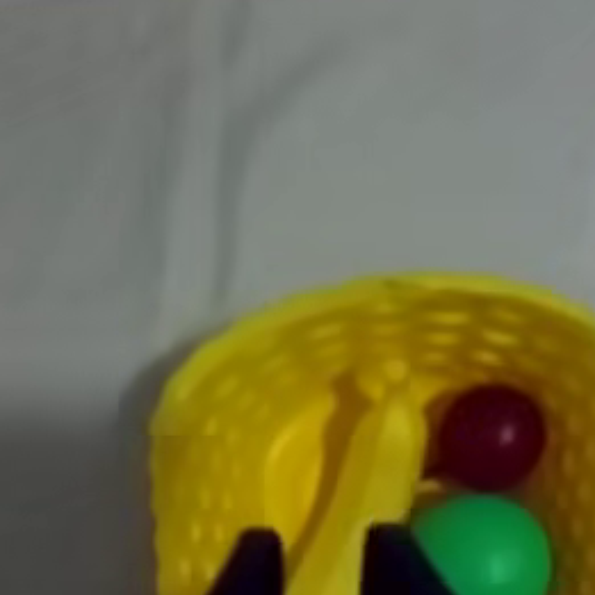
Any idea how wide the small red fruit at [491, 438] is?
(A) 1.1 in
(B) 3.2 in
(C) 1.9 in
C
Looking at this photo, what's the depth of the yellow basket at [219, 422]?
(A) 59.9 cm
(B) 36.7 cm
B
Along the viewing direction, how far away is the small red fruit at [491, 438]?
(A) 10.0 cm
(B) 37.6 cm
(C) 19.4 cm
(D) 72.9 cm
B
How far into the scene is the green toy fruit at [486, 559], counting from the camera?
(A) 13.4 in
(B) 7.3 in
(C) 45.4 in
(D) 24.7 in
A
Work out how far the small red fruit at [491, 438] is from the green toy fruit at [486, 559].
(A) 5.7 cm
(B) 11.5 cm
A
